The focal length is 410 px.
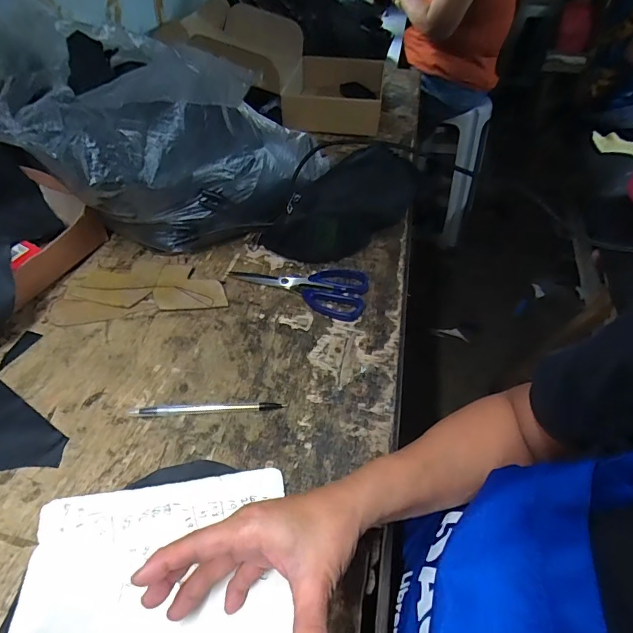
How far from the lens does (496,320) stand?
152.2 cm

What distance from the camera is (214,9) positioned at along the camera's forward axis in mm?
1004

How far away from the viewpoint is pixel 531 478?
8.68 inches

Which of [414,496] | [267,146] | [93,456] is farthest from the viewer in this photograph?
[267,146]

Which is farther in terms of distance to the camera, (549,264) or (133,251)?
(549,264)

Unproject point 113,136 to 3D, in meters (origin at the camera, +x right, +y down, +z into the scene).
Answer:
(-0.228, -0.202, 0.461)

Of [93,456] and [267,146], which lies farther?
[267,146]

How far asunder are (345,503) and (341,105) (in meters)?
0.795

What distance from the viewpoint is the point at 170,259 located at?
0.570 metres

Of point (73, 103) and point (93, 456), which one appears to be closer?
point (93, 456)

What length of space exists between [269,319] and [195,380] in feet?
0.391

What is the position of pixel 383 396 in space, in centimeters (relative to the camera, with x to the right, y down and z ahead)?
(7.2, 8.6, 44.4)

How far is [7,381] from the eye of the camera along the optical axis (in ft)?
1.422

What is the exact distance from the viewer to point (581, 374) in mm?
265

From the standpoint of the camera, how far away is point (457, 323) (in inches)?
59.79

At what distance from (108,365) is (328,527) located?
12.50 inches

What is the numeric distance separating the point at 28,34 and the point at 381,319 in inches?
23.89

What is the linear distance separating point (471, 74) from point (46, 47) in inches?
52.44

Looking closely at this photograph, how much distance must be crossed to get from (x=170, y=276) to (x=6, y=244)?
0.178m

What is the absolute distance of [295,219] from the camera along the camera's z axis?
54.6 cm

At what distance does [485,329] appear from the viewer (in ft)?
4.908

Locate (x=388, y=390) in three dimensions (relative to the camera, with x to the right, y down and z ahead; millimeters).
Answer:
(78, 80, 449)

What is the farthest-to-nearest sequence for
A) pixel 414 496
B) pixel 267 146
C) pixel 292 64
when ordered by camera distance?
pixel 292 64
pixel 267 146
pixel 414 496
